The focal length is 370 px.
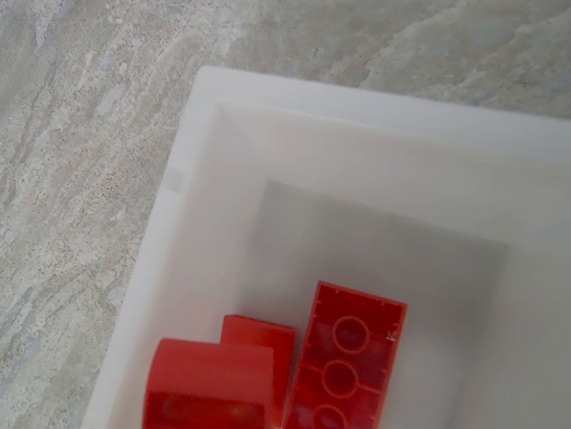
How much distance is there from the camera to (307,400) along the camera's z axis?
0.472 ft

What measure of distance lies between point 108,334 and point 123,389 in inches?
3.97

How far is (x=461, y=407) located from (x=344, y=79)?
140 mm

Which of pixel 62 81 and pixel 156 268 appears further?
pixel 62 81

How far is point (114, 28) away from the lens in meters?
0.229

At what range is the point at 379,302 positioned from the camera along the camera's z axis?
5.75 inches

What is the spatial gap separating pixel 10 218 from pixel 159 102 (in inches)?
4.96

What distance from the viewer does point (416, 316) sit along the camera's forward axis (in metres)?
0.165

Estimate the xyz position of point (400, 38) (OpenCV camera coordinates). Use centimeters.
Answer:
(4.9, -7.4, 19.3)

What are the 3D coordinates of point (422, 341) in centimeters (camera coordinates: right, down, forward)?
(5.3, 4.9, 16.3)

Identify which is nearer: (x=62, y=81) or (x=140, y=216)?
(x=140, y=216)

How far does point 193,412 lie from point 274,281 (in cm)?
10.0

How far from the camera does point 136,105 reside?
0.214m

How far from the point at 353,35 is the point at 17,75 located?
225mm

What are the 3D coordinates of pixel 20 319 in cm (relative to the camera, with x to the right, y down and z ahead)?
(-16.6, 6.1, 20.0)

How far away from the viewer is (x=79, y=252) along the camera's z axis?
202 mm

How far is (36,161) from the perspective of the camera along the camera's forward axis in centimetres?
22.1

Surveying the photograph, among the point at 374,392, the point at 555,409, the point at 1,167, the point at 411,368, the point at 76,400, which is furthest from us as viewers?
the point at 1,167

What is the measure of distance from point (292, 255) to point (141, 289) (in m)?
0.084

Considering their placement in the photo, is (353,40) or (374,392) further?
(353,40)

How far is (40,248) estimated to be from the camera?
0.679 ft

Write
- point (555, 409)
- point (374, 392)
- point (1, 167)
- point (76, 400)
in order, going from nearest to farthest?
1. point (555, 409)
2. point (374, 392)
3. point (76, 400)
4. point (1, 167)

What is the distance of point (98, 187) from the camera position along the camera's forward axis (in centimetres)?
20.8
